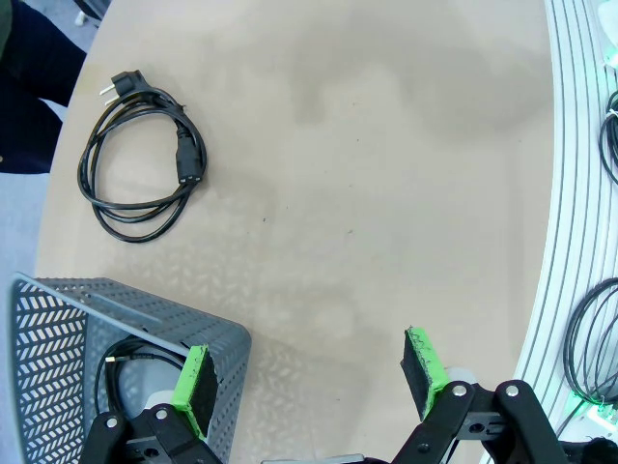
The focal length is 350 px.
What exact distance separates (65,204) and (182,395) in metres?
0.387

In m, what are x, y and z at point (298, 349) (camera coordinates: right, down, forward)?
(-0.009, 0.111, 0.331)

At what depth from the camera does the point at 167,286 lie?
1.135ft

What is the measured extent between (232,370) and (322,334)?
9.6 centimetres

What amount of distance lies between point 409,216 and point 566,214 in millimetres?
185

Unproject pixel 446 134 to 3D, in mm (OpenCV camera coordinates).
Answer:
(138, -101, 321)

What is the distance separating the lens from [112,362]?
33.5cm

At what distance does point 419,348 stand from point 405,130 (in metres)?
0.262

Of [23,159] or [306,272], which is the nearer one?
[306,272]

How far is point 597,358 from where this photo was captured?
300 mm

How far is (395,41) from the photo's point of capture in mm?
327

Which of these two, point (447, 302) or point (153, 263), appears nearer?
point (447, 302)

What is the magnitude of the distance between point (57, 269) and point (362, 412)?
0.399 m

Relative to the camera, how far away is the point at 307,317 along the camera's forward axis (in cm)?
33.1

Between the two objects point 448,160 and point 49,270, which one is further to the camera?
point 49,270

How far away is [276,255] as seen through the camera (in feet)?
1.099

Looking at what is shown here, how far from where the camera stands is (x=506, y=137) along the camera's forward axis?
0.314m

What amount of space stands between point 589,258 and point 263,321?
0.368 meters

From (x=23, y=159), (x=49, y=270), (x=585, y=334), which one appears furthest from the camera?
(x=23, y=159)

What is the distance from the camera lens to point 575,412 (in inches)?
11.81

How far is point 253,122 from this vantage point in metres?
0.340

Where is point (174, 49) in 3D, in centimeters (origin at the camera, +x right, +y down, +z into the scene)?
(-15.9, -22.1, 35.3)

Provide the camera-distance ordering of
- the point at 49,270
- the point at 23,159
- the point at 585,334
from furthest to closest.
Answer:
the point at 23,159, the point at 49,270, the point at 585,334
